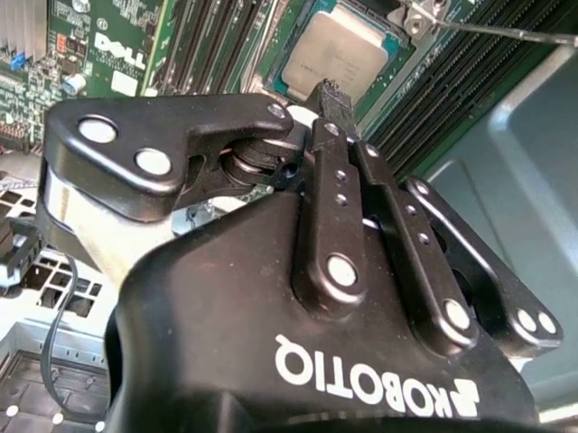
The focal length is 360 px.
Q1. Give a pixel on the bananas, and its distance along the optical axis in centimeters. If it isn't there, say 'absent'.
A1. absent

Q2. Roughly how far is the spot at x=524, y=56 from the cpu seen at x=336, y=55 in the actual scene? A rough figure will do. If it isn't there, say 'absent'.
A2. 9 centimetres

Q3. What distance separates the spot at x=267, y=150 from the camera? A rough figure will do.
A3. 10 centimetres

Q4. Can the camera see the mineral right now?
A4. Nope

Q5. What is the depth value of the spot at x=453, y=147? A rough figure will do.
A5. 22 centimetres

